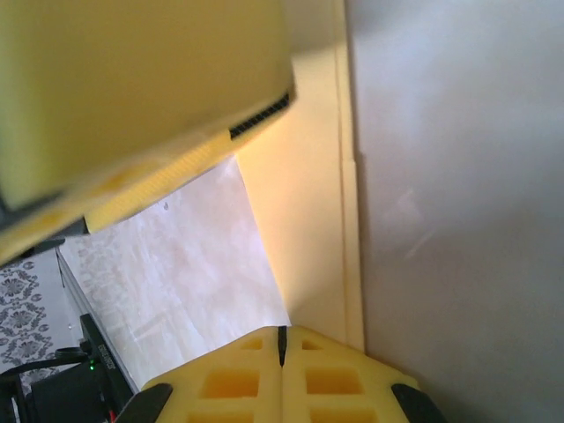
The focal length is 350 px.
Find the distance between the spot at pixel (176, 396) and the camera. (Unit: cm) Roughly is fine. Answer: The camera is 6 centimetres from the spot at pixel (176, 396).
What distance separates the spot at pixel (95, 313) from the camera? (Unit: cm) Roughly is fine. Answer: That's 37 centimetres.
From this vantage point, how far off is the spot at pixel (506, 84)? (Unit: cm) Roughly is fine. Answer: 5 centimetres.
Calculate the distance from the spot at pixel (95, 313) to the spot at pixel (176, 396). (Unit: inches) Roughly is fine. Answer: Roughly 15 inches.
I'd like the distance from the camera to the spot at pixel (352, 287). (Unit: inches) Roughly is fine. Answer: The spot at pixel (352, 287) sits about 3 inches away.
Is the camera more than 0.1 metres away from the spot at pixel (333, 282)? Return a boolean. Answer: false
